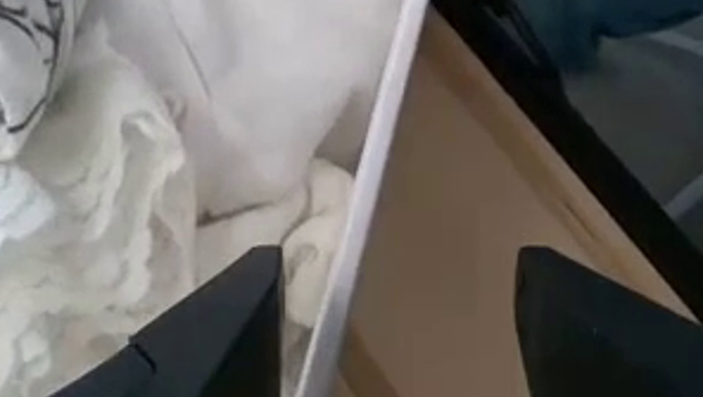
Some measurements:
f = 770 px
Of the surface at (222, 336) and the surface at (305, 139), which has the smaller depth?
The surface at (222, 336).

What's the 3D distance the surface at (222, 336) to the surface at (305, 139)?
~8 in.

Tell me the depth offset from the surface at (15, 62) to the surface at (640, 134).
~43 in.

